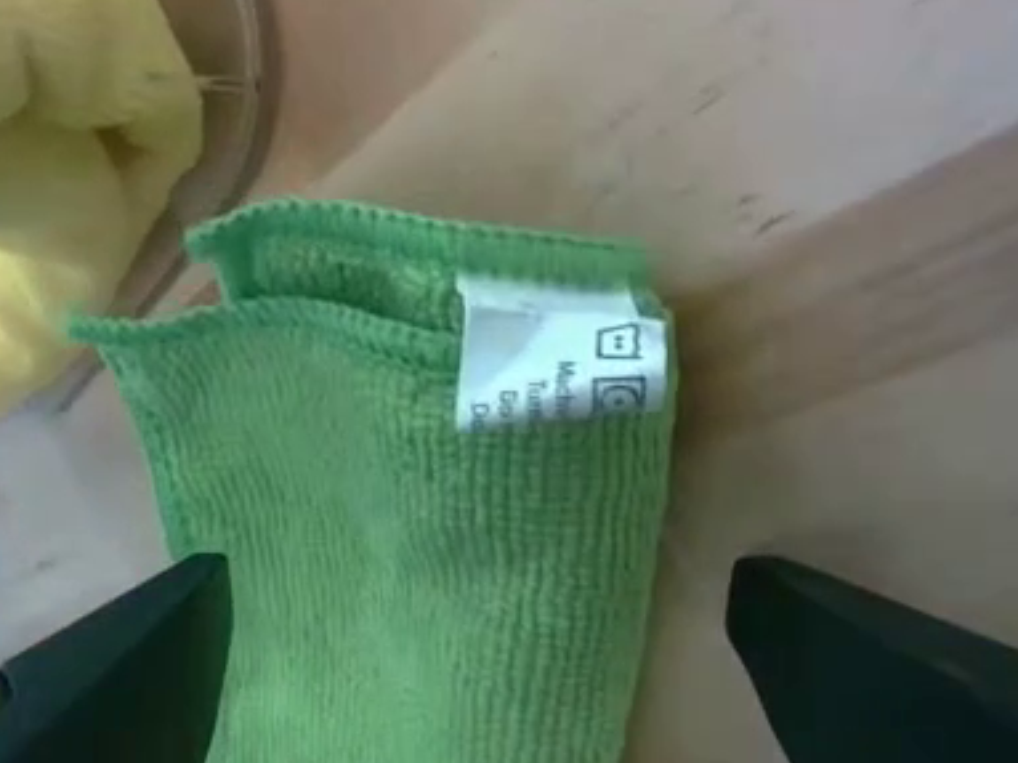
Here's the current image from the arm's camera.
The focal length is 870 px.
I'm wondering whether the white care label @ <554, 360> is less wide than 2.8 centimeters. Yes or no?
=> Yes.
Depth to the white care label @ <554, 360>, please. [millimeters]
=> About 99 millimeters.
